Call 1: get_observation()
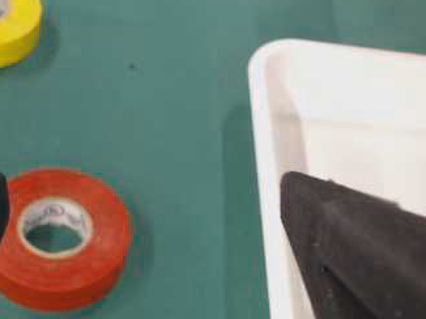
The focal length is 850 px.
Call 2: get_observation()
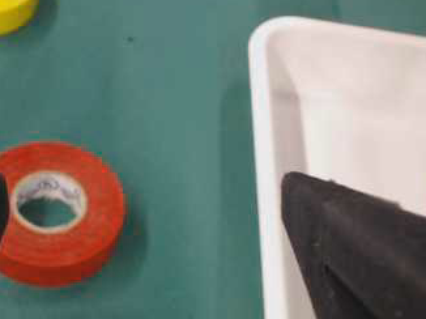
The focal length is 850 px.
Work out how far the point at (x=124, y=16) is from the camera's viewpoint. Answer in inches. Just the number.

19.6

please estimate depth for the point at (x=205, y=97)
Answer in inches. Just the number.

18.7

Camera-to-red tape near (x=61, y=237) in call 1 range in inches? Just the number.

16.0

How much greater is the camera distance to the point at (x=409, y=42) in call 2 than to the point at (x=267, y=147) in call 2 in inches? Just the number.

2.5

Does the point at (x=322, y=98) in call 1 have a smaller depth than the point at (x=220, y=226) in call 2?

nope

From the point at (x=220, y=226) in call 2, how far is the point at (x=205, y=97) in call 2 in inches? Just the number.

3.4

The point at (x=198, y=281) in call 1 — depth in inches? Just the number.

16.2

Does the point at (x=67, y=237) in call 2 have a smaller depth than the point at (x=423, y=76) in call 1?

yep

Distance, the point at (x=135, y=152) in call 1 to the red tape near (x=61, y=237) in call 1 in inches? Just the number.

2.8

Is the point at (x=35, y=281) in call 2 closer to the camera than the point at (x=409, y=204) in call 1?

yep

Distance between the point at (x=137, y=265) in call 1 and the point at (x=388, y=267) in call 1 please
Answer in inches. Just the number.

12.3

